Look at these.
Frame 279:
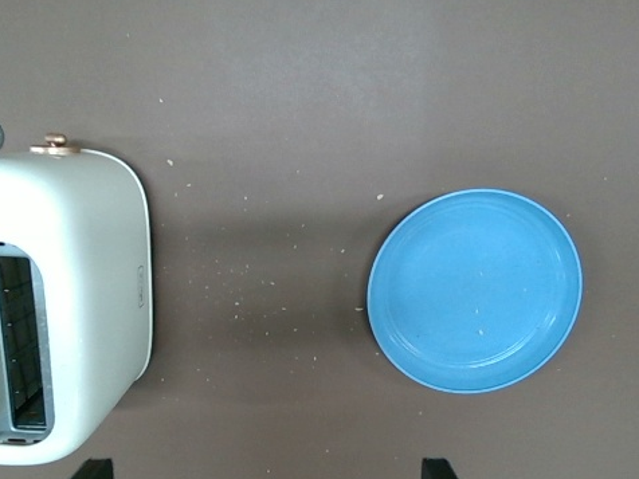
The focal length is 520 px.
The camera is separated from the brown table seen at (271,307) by 510 mm.
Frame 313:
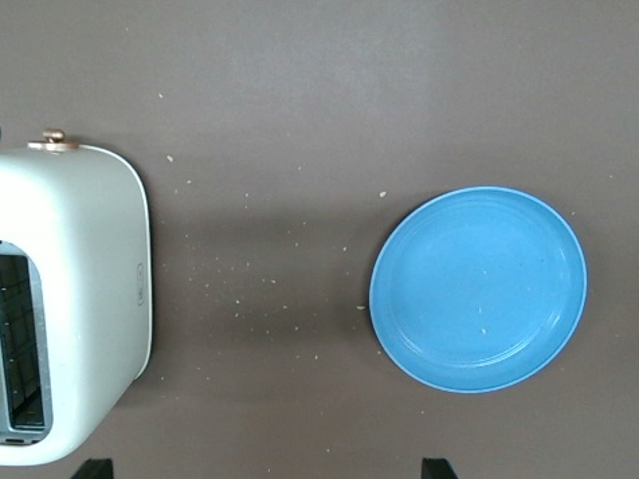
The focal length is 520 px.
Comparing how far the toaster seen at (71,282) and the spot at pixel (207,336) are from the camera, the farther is the spot at pixel (207,336).
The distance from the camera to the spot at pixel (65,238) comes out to 332 mm.
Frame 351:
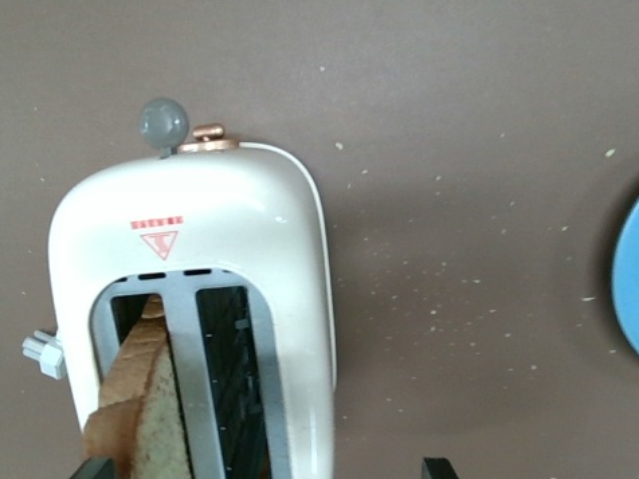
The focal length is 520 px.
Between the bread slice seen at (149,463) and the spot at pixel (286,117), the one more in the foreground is the bread slice seen at (149,463).
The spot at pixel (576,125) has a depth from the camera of 384 mm.
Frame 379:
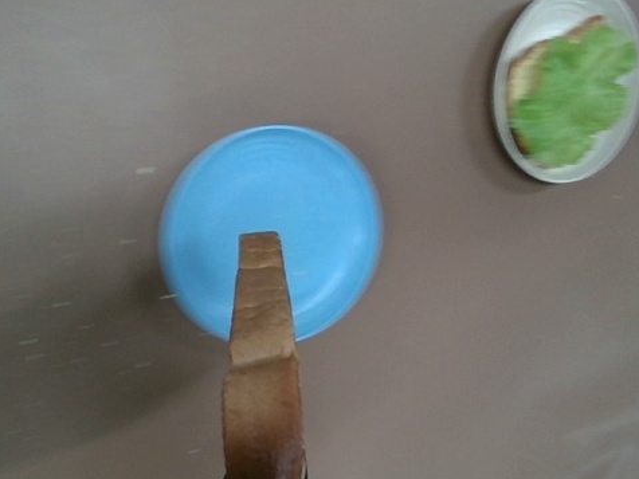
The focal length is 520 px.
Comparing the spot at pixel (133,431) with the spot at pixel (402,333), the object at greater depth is the spot at pixel (402,333).
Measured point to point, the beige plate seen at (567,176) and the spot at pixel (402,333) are 252 mm apart.
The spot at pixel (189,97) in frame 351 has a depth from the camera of 380 mm.
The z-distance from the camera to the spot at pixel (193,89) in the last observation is 436 mm.
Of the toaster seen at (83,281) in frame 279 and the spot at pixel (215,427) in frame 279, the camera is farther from the spot at pixel (215,427) in frame 279.
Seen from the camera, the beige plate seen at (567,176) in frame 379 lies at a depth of 587 mm.
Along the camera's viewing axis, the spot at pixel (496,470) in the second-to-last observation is 438 mm out.
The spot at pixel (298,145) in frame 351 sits 387 mm from the camera.
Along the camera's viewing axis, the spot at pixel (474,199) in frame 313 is 472 mm out.
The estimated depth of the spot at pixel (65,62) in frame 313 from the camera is 457 mm.
